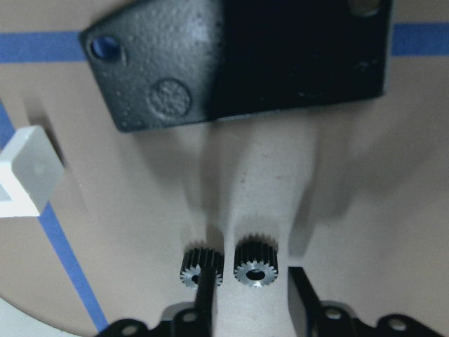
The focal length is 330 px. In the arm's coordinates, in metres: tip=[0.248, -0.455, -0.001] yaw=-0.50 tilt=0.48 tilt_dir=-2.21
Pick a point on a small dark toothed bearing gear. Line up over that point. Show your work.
Small dark toothed bearing gear: pixel (256, 270)
Spot straight below the gripper: (251, 286)
Error right in the image ≈ 0.002 m
Error up in the image ≈ 0.007 m
Image right, in the arm's axes = (cos(yaw), sin(yaw)) = (cos(-0.50), sin(-0.50)) = (0.878, -0.479)
Image up, in the arm's axes = (-sin(yaw), cos(yaw)) = (0.479, 0.878)
Move = error right × image right + error up × image up = 0.002 × (0.878, -0.479) + 0.007 × (0.479, 0.878) = (0.005, 0.005) m
New position = tip + move = (0.248, -0.455) + (0.005, 0.005) = (0.253, -0.450) m
Distance to move = √(0.005² + 0.005²) = 0.007 m
Lined up to begin with (within 0.02 m)? 0.007 < 0.02, so yes
